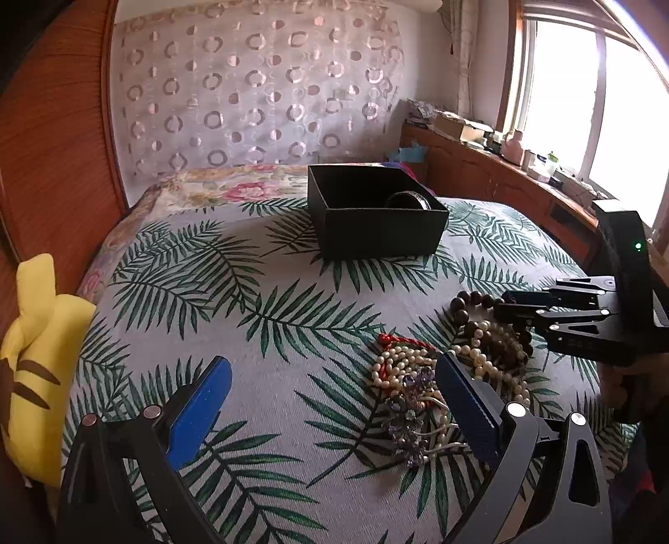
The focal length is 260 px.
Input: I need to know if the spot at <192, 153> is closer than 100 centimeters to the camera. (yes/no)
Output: No.
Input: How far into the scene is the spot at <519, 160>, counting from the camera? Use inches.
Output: The spot at <519, 160> sits about 47.3 inches away.
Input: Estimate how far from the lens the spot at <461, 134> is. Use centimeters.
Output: 139.3 centimeters, roughly.
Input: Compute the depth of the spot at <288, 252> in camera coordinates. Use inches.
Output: Maybe 10.1 inches.
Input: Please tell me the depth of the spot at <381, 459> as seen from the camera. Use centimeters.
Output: Around 12.2 centimeters.
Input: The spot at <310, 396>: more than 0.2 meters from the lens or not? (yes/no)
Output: No.
